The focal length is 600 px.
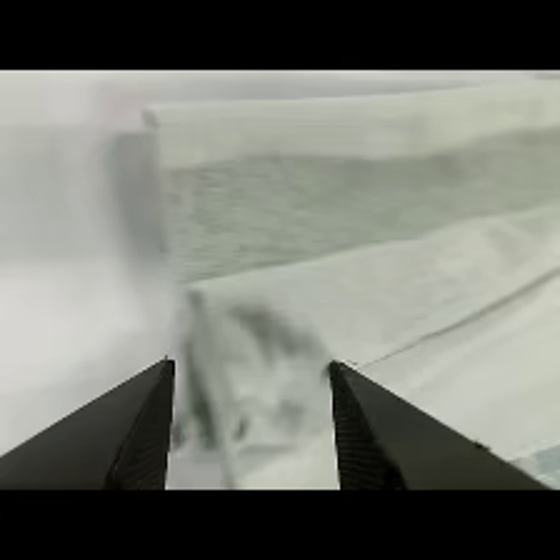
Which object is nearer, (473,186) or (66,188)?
(66,188)

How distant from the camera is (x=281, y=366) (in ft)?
0.723

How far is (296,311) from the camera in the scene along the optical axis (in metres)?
0.219

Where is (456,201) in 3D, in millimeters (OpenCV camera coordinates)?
(79, -36, 242)

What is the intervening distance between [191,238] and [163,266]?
0.013 m

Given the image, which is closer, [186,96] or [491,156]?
[186,96]

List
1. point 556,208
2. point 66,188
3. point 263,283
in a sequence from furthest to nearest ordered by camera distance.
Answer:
point 556,208
point 263,283
point 66,188

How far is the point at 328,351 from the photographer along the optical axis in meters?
0.229

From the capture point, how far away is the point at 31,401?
0.184m

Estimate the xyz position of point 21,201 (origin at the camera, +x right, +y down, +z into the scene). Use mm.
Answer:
(-68, -25, 170)

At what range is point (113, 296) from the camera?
0.188 m

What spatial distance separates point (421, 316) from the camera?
246 millimetres

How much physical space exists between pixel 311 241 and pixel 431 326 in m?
0.071

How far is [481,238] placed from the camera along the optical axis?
0.252 m

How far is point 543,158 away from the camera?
10.18 inches

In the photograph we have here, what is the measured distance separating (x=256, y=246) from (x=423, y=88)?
8.8 centimetres

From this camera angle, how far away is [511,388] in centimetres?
27.9

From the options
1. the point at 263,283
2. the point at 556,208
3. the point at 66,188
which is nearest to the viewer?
the point at 66,188

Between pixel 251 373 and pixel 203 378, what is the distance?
0.71 inches

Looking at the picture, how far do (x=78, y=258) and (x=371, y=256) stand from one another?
0.354 feet

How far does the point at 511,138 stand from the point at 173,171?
14.6cm

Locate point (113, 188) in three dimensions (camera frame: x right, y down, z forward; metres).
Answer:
(-0.044, -0.030, 0.181)

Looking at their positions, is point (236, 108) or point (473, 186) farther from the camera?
point (473, 186)
